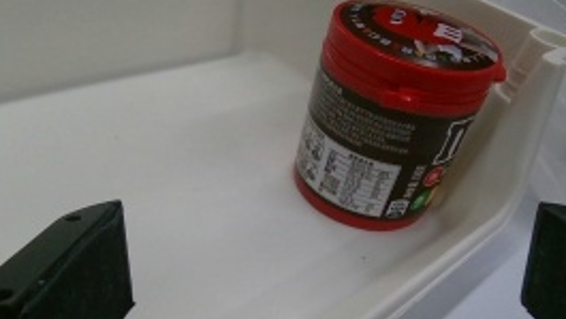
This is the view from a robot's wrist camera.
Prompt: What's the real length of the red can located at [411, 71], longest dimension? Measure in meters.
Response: 0.090 m.

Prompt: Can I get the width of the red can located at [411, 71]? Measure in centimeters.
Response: 6.1 cm.

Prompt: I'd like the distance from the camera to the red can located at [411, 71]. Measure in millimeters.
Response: 153 mm.

